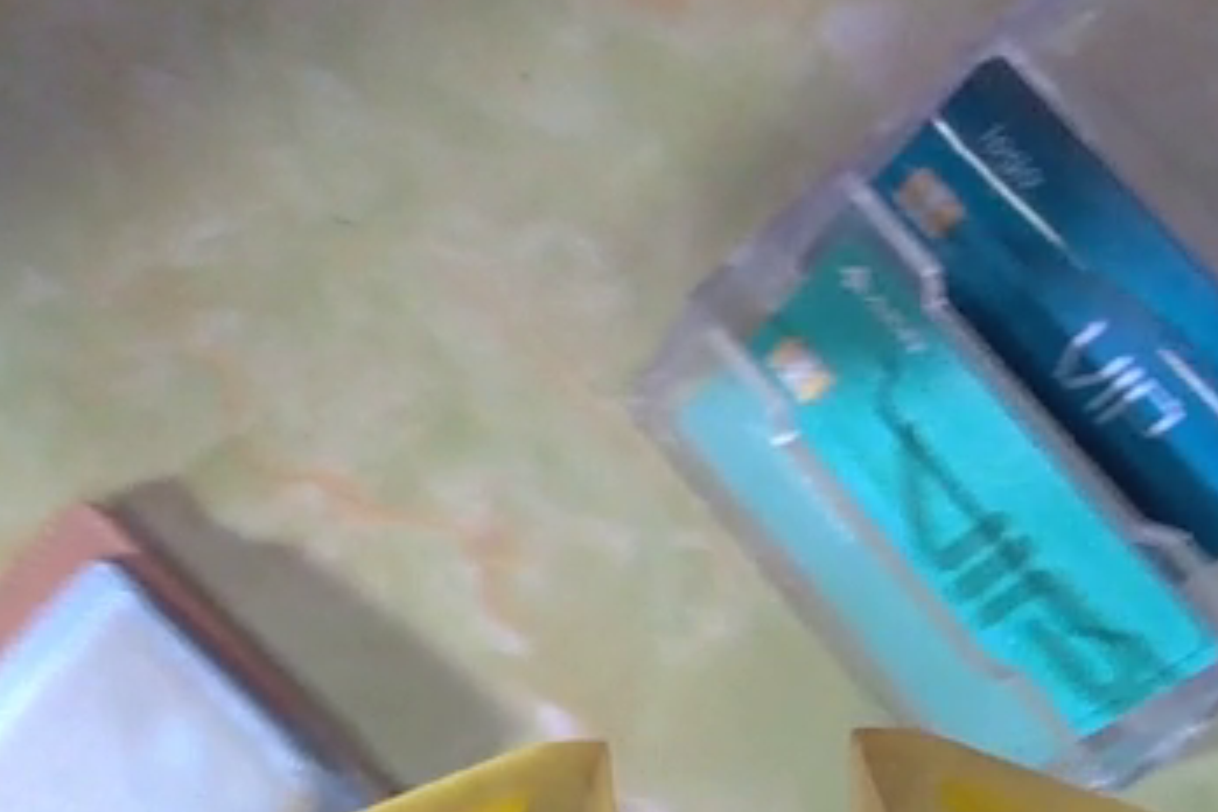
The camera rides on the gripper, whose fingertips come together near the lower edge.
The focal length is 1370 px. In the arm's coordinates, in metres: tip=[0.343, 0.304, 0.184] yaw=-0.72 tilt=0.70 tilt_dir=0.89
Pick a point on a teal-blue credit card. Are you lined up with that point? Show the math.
Teal-blue credit card: at (1198, 414)
Going straight down, the gripper lands at: (761, 697)
Gap right in the picture ≈ 0.072 m
Gap up in the picture ≈ 0.043 m
Picture right, in the arm's axes = (cos(yaw), sin(yaw)) = (cos(-0.72), sin(-0.72)) = (0.752, -0.659)
Picture up, in the arm's axes = (-sin(yaw), cos(yaw)) = (0.659, 0.752)
Move = gap right × picture right + gap up × picture up = 0.072 × (0.752, -0.659) + 0.043 × (0.659, 0.752) = (0.082, -0.015) m
Goal = tip + move = (0.343, 0.304) + (0.082, -0.015) = (0.425, 0.289) m
Distance to move = √(0.082² + (-0.015)²) = 0.083 m
Lined up (within 0.02 m)? 0.083 ≥ 0.02, so no
